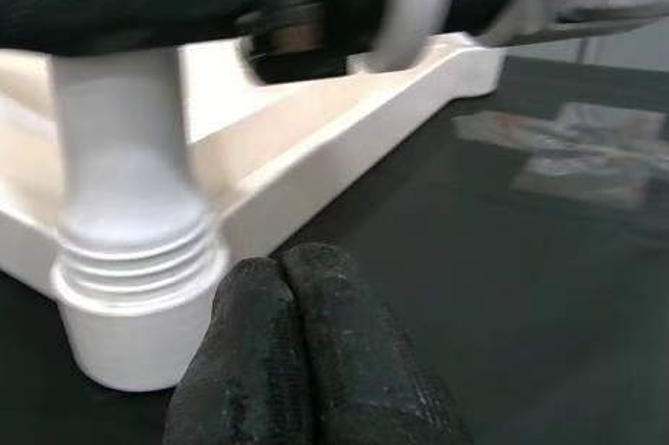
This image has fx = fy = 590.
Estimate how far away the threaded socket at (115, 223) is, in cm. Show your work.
Physical size ~ 4.1 cm
Edges: (59, 230), (211, 213)
Apparent size = sqrt((211 - 59)**2 + (230 - 213)**2) = 153 px
Depth = focal length * physical size / apparent size = 590 * 4.1 / 153 = 15.8 cm
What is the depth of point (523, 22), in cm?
12.9
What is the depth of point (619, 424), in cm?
16.7
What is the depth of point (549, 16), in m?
0.129
